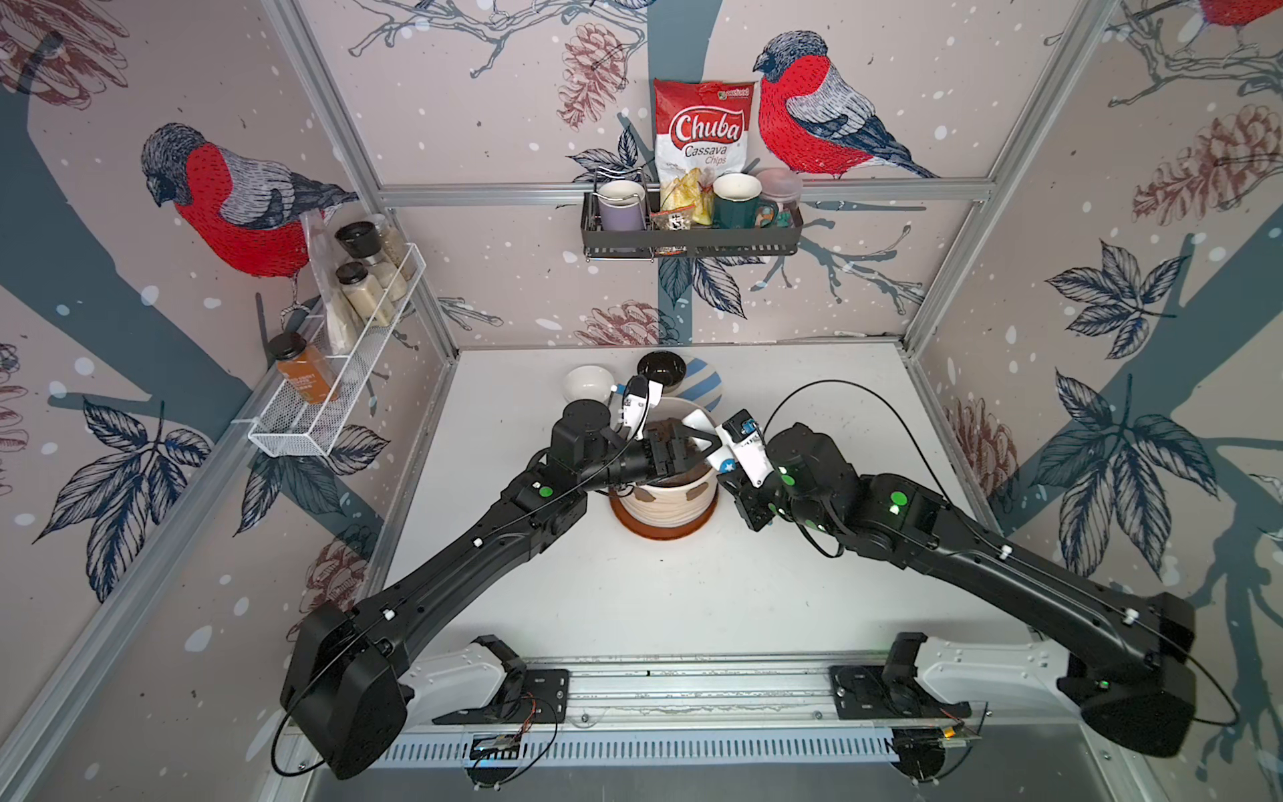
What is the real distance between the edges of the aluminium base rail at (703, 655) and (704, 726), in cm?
9.4
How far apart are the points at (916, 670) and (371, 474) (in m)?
0.970
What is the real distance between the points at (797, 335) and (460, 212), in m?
0.858
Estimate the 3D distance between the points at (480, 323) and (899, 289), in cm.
104.6
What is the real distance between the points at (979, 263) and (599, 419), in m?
0.928
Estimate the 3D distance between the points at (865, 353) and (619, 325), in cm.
63.3
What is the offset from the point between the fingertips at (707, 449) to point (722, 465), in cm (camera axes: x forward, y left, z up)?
-0.3, -2.2, -2.3
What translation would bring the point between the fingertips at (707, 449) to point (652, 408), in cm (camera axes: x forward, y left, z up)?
-0.2, 7.8, 5.8
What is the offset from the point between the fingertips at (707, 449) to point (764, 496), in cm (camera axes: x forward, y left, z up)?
-9.1, -6.1, -4.6
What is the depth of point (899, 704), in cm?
66.3
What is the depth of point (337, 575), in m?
0.847
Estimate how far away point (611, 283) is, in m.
1.166
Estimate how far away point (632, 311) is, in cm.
121.7
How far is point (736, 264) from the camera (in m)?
1.145
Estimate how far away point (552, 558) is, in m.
0.894
